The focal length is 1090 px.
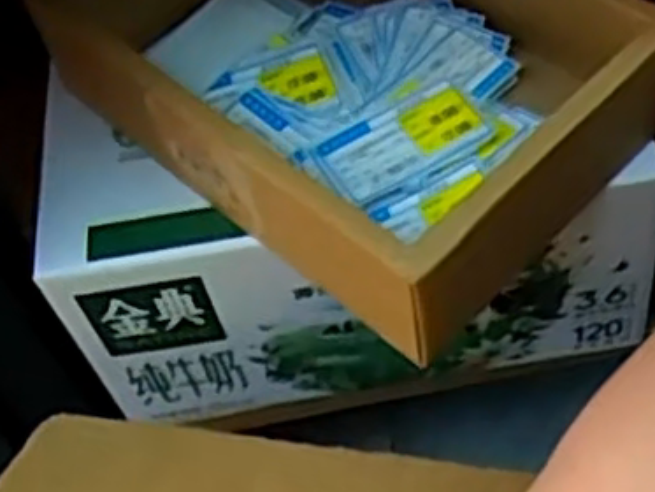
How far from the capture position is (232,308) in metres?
0.520

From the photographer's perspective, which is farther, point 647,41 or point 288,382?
point 288,382

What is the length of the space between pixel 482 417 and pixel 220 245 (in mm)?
308

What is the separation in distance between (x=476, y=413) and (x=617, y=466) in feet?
1.464

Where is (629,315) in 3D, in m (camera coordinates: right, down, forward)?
(0.157, 0.036, 0.562)

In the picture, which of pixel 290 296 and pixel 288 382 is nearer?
pixel 290 296

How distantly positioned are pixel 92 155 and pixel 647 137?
25.8 cm

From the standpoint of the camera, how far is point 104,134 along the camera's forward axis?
1.736 ft

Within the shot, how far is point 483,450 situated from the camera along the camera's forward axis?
0.729 m

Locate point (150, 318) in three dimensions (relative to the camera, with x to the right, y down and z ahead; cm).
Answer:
(-8.2, 3.4, 51.7)

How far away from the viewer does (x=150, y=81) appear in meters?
0.449

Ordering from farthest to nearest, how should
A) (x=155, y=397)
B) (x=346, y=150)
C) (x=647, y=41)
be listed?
(x=155, y=397) > (x=346, y=150) > (x=647, y=41)

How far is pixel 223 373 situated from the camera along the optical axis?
0.566 meters

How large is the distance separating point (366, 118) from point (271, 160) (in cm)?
9.0

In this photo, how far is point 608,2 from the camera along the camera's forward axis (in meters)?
0.442

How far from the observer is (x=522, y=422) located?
0.721 m

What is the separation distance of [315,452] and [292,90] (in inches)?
6.40

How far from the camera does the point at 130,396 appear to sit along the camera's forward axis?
572 mm

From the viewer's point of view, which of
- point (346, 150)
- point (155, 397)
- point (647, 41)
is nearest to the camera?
point (647, 41)

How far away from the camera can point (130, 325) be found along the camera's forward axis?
521 millimetres

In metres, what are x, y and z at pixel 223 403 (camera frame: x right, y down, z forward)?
(-0.054, 0.083, 0.590)

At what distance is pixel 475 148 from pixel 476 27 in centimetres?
7.2
